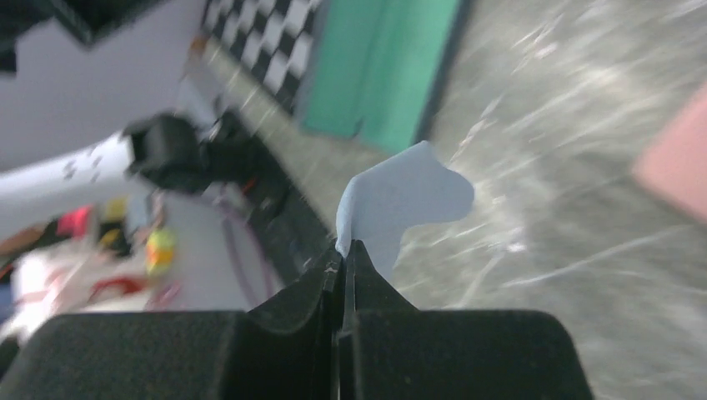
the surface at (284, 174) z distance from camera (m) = 0.469
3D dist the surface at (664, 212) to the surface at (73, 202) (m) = 0.541
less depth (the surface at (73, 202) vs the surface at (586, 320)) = surface at (586, 320)
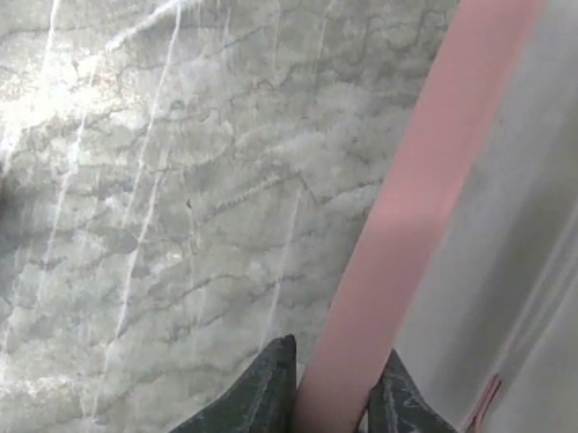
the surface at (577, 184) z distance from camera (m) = 0.173
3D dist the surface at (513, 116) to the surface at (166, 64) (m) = 0.082
